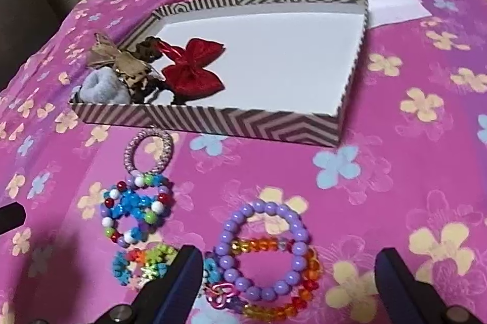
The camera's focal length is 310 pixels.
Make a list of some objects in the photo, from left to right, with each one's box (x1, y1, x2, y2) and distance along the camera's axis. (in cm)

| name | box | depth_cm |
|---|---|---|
| light blue scrunchie | [79, 67, 131, 104] | 29.1 |
| colorful bead bracelet | [100, 173, 172, 248] | 23.5 |
| colorful bead bracelet | [112, 243, 178, 286] | 20.0 |
| colorful bead bracelet | [124, 128, 173, 177] | 26.2 |
| red bow | [157, 38, 225, 99] | 30.4 |
| orange bead bracelet | [205, 237, 322, 322] | 18.6 |
| purple bead bracelet | [214, 199, 310, 302] | 18.3 |

